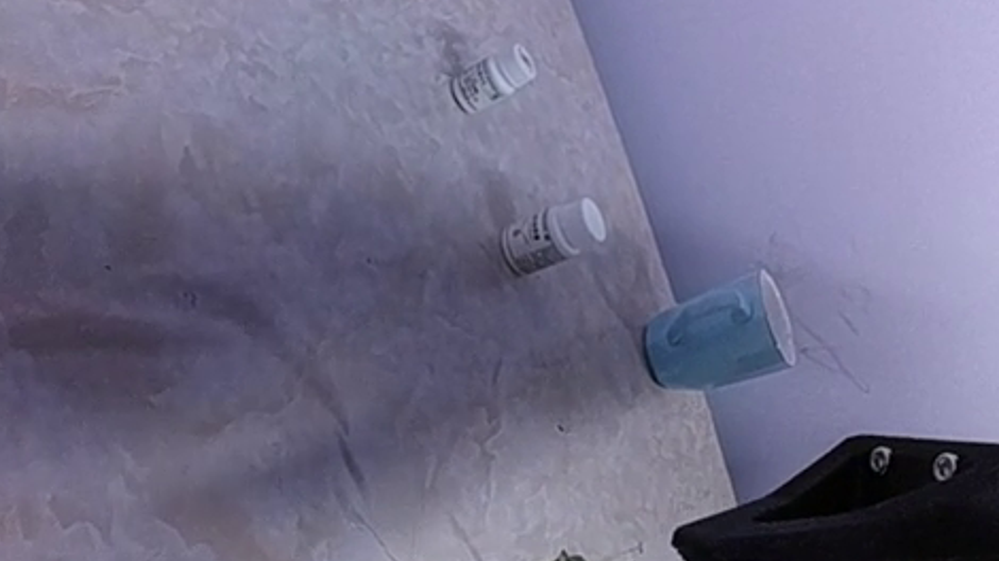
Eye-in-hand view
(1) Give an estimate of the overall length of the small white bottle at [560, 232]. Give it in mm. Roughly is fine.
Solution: roughly 65mm
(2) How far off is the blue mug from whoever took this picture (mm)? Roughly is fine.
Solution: roughly 562mm
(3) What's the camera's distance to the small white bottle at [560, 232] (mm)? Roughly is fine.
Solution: roughly 456mm
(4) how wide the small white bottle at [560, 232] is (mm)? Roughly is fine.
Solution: roughly 31mm
